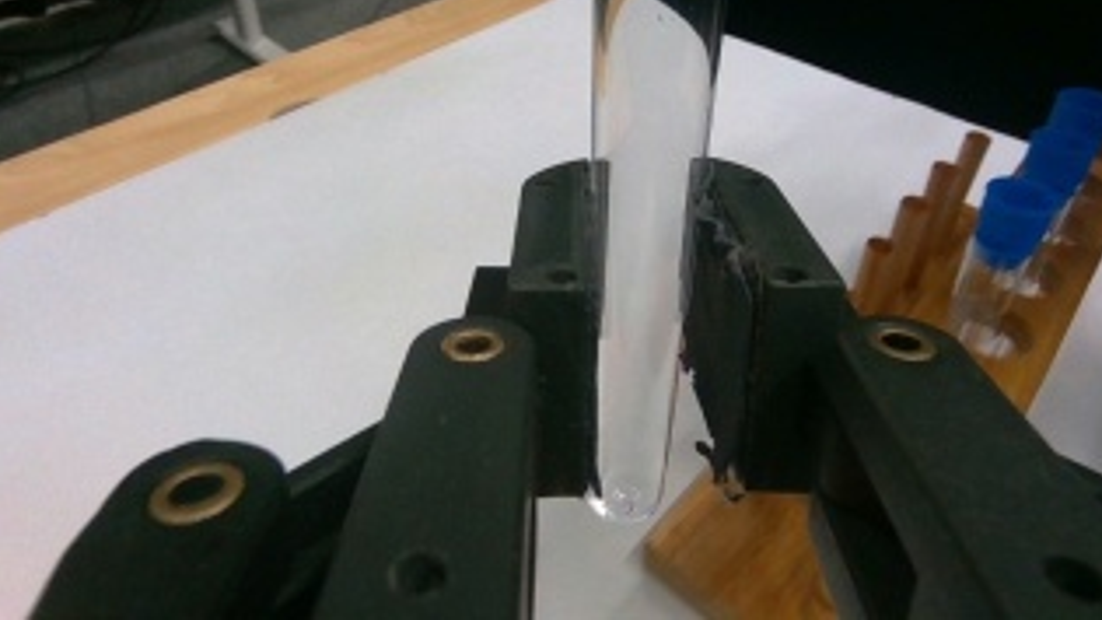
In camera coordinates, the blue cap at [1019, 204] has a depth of 18 centimeters.
